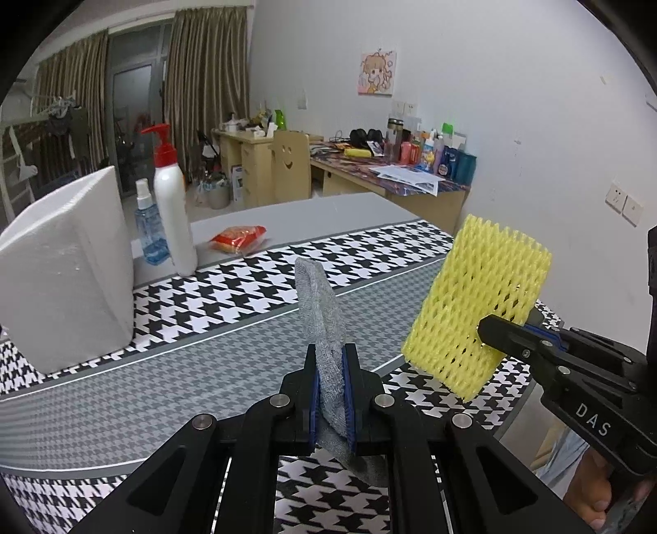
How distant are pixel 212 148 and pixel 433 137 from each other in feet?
8.353

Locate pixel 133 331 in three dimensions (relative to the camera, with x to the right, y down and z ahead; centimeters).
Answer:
(-22.4, 5.2, 22.1)

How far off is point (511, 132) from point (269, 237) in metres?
1.057

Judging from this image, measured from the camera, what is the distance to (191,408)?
172 mm

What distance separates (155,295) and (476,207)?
120.0 centimetres

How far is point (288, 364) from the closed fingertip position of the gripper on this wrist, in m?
0.106

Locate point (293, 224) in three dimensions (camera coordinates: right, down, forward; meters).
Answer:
(-0.066, -0.109, 0.437)

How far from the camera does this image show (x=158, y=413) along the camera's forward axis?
160mm

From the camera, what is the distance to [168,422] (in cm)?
15.7

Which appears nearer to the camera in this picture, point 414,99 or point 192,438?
point 192,438

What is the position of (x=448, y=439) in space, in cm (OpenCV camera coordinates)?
(3.7, 4.8, 6.3)

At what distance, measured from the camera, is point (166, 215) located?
0.244 metres

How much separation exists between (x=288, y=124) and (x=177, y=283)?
2421 mm

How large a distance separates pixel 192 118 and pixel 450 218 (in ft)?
11.138

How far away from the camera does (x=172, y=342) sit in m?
0.221

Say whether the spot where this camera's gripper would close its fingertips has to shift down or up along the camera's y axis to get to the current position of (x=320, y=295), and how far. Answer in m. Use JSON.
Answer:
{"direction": "up", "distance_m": 0.030}

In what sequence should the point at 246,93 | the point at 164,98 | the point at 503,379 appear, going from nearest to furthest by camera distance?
the point at 503,379
the point at 164,98
the point at 246,93

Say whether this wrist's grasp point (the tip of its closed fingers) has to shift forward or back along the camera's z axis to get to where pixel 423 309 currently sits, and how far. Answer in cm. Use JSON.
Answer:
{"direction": "forward", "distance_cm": 4.1}

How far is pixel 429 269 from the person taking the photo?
367mm

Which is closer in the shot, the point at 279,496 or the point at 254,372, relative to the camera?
the point at 279,496

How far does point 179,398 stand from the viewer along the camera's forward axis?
176mm

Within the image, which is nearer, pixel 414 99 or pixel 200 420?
pixel 200 420

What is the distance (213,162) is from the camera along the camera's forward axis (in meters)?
2.481

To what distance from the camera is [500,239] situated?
13.9cm

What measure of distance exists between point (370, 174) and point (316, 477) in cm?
83.3

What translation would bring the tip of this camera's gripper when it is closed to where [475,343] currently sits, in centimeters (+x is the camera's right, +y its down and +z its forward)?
(9.6, 0.3, 1.4)

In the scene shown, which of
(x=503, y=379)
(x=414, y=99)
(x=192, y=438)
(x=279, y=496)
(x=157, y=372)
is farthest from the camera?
(x=414, y=99)
